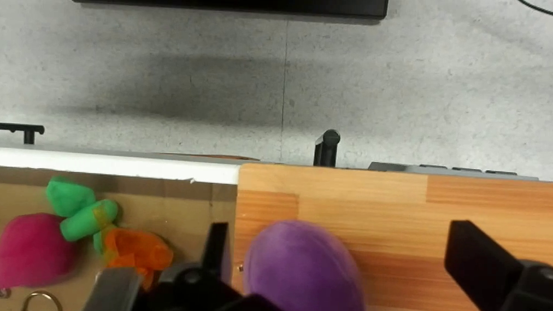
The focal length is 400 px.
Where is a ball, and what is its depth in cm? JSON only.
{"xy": [304, 269], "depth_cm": 18.7}
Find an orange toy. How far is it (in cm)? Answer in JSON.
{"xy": [138, 251], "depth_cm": 31.6}
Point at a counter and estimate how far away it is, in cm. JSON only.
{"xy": [399, 225], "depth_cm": 23.0}
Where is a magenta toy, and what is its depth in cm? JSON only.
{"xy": [34, 251], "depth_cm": 31.1}
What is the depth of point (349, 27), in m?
0.79
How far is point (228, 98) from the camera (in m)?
0.82
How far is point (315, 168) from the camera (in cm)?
23.4
